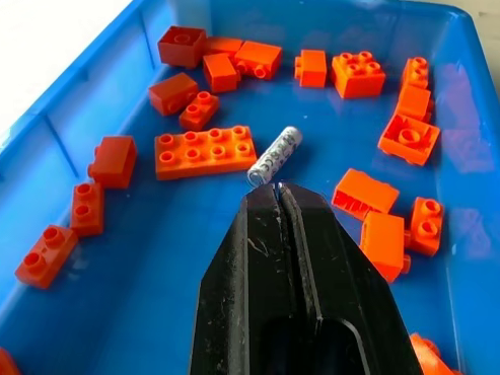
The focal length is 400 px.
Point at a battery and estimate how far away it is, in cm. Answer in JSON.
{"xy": [275, 155], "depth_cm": 23.2}
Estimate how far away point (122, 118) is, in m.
0.266
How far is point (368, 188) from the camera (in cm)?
21.0
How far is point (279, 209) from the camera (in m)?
0.079
